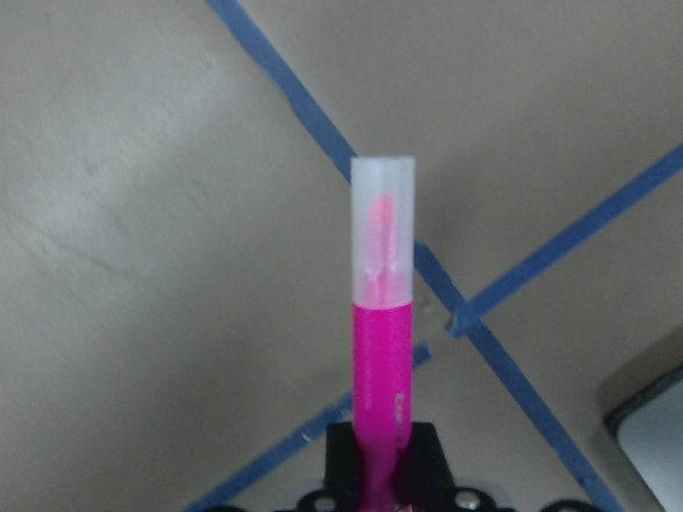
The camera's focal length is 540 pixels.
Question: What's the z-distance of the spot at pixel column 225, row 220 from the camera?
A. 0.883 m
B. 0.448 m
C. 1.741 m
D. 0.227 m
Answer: D.

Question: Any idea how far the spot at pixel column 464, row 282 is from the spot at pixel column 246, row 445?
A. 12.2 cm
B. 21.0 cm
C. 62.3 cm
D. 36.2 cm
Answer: A.

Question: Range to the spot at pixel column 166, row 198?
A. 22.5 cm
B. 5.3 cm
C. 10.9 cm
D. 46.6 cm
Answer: A.

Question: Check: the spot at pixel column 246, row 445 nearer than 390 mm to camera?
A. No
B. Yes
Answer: B.

